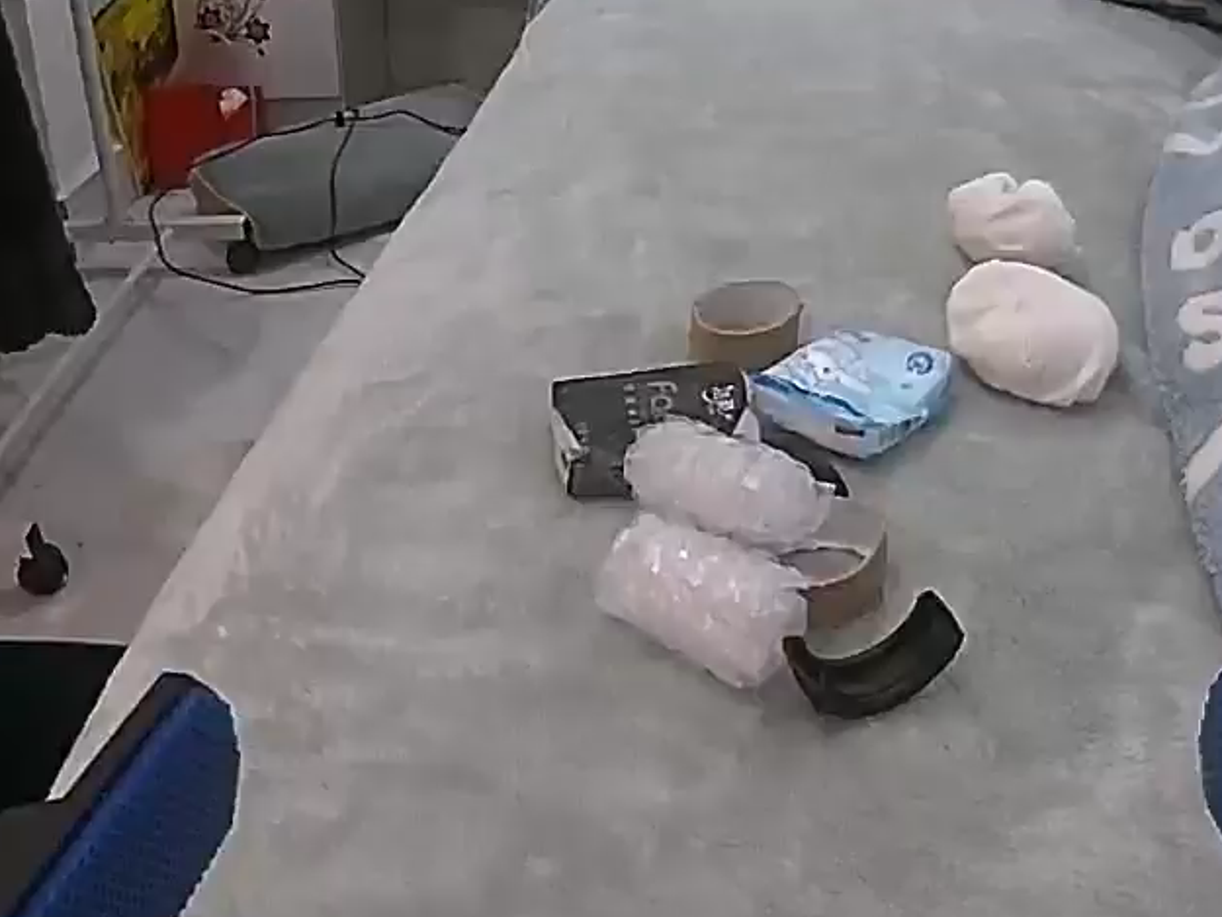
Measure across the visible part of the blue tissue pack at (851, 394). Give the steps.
True span: about 7.4 cm
Endpoints: (756, 376), (947, 412)
Apparent span = sqrt((947 - 756)^2 + (412 - 376)^2) = 194 px
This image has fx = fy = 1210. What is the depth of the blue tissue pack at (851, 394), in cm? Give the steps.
Depth = focal length * true span / apparent span = 1210 * 7.4 / 194 = 46.2 cm
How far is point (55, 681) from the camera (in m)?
0.55
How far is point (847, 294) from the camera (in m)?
0.56
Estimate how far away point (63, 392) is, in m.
1.25
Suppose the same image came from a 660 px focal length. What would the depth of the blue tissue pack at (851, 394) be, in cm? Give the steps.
Depth = focal length * true span / apparent span = 660 * 7.4 / 194 = 25.2 cm
